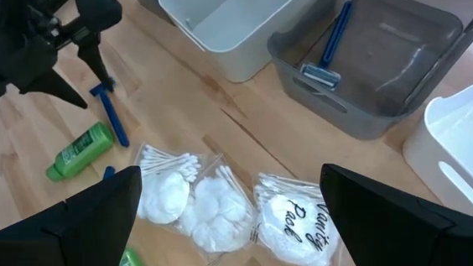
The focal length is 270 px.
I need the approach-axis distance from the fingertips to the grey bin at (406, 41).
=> Around 8.8 inches to go.
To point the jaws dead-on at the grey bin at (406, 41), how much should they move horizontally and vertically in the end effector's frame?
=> Move the gripper 8.1 inches to the right and 1.8 inches up.
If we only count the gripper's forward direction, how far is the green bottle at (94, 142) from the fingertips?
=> About 9.1 inches.
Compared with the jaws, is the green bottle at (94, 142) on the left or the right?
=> Should be left.
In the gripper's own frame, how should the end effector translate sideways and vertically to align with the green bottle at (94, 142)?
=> Aligning the claw with the green bottle at (94, 142) in gripper coordinates takes 6.4 inches to the left and 3.1 inches down.
